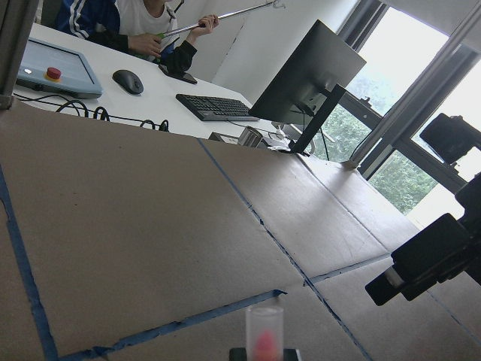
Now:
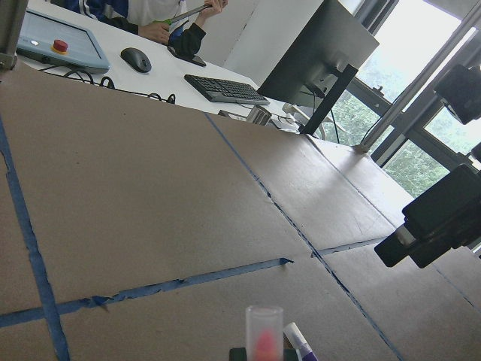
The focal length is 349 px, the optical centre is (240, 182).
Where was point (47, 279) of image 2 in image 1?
[50, 332]
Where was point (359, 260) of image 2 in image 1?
[350, 285]
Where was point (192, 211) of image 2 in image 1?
[188, 247]
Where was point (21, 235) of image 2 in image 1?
[23, 287]
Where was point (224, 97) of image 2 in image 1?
[215, 116]
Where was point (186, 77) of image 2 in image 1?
[177, 96]
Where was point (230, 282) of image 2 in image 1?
[225, 320]
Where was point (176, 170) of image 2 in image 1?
[171, 203]
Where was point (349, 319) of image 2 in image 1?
[340, 349]
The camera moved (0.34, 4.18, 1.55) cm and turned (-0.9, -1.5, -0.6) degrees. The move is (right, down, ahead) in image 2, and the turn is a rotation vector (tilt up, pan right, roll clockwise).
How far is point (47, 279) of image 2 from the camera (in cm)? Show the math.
Same point in image 1: (50, 332)
Lens distortion: small
Without the rotation = (50, 332) rotated by (0.9, 1.5, 0.6) degrees = (61, 322)
Disparity in y = 322 - 279 = 43 px
Pixels from centre = 322 - 182 = 140 px
Depth = (focal length · move down - pixels from centre · move ahead) / disparity = (349 · 4.18 - 140 · 1.55) / 43 = (1458.82 - 217) / 43 = 1241.82 / 43 = 28.9 cm
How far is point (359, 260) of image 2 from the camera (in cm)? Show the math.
Same point in image 1: (350, 285)
Lens distortion: small
Without the rotation = (350, 285) rotated by (0.9, 1.5, 0.6) degrees = (359, 281)
Disparity in y = 281 - 260 = 21 px
Pixels from centre = 281 - 182 = 99 px
Depth = (focal length · move down - pixels from centre · move ahead) / disparity = (349 · 4.18 - 99 · 1.55) / 21 = (1458.82 - 153.45) / 21 = 1305.37 / 21 = 62.2 cm
